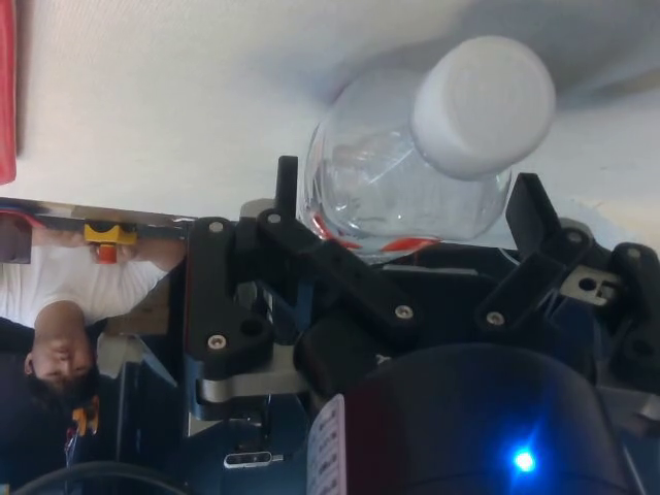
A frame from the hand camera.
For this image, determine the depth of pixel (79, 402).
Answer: 1.91 m
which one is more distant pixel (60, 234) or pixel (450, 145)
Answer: pixel (60, 234)
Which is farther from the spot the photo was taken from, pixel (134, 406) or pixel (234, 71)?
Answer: pixel (134, 406)
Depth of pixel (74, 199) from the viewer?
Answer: 0.61 m
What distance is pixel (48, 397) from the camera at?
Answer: 1.86 m
